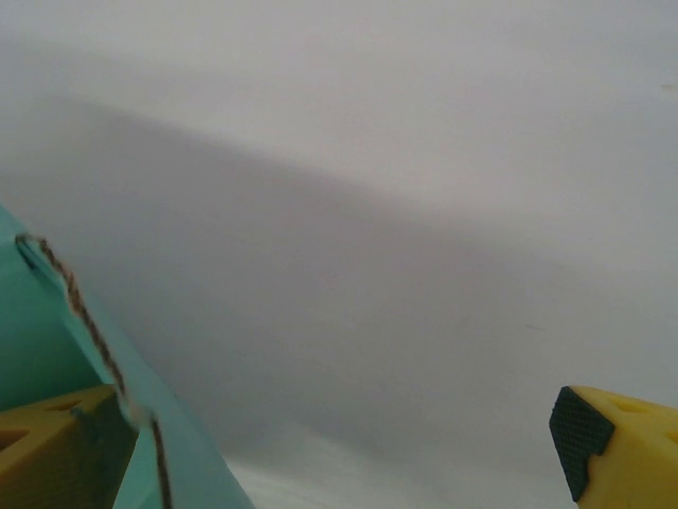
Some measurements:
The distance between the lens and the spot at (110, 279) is 21.4 cm.
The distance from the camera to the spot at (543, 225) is 20.4 cm.
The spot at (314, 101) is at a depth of 24.4 cm.
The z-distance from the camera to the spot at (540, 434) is 17.1 cm.
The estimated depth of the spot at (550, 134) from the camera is 22.3 cm.
